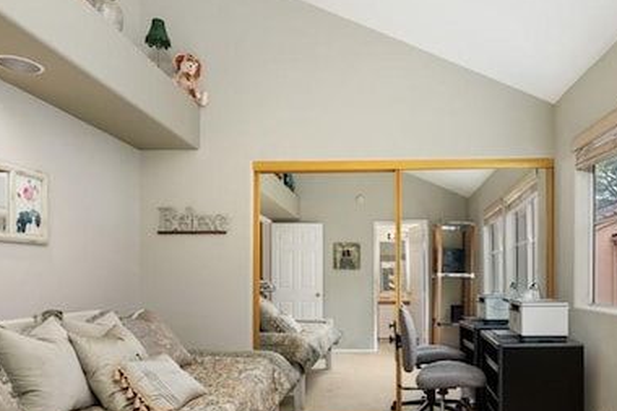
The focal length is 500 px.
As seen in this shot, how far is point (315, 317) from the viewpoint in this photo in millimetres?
4071

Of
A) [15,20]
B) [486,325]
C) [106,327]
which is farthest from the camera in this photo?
[486,325]

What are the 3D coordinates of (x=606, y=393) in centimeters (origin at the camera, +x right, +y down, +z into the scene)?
(168, 106, 256)

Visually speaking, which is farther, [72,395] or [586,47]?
[586,47]

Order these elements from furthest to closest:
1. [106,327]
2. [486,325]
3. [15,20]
[486,325]
[106,327]
[15,20]

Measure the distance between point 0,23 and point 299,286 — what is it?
256cm

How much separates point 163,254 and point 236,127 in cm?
111

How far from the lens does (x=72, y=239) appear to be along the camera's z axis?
324 centimetres

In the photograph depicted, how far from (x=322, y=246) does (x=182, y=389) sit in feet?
6.34

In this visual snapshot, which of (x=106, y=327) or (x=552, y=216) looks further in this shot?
(x=552, y=216)

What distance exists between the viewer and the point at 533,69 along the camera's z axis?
10.9 feet

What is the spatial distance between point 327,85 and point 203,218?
1.37m

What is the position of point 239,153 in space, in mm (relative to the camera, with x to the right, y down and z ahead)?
(-497, -375, 3985)

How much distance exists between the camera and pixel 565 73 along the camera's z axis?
3.20m

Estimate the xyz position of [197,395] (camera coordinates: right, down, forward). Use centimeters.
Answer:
(-51, 90, 239)

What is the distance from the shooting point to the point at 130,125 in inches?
135

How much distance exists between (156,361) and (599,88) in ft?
9.41

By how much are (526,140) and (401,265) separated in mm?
1336

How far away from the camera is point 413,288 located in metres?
3.82

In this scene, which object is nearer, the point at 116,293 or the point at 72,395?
the point at 72,395

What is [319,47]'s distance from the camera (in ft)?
13.0

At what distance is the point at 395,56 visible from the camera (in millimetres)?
3874

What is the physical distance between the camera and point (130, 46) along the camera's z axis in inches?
121
